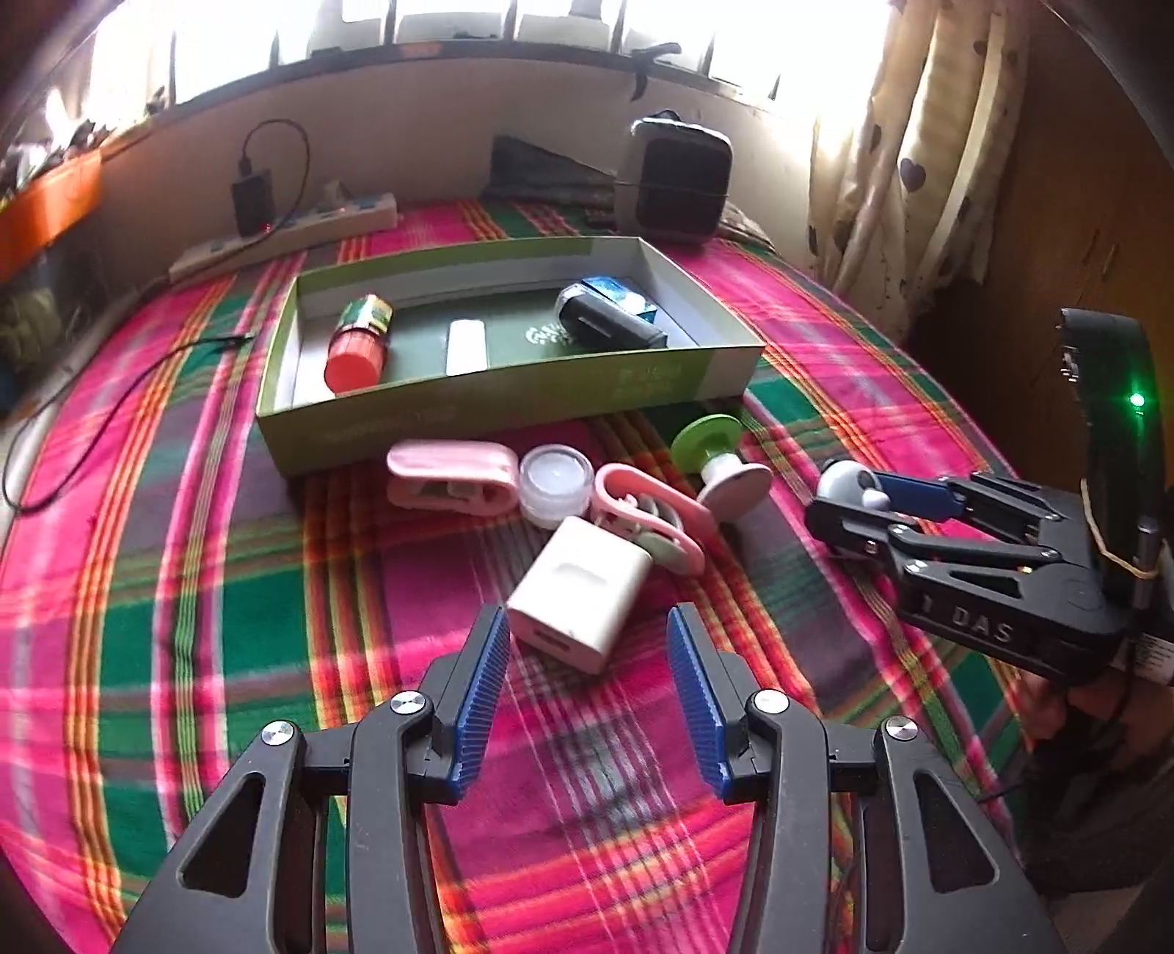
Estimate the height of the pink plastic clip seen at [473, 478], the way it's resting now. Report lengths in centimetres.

I'd say 2.4 cm.

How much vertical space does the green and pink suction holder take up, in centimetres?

Its top is 2.9 cm up.

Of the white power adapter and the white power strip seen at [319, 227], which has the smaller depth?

The white power adapter, I think.

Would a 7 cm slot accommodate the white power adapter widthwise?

Yes

